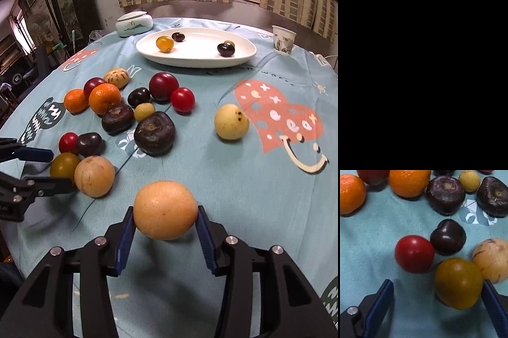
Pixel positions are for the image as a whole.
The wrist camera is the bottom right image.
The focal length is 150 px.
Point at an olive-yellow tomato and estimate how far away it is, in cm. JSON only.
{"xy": [458, 283], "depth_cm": 10.0}
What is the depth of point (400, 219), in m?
0.142
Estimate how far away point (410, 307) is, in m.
0.118
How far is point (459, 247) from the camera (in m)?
0.128
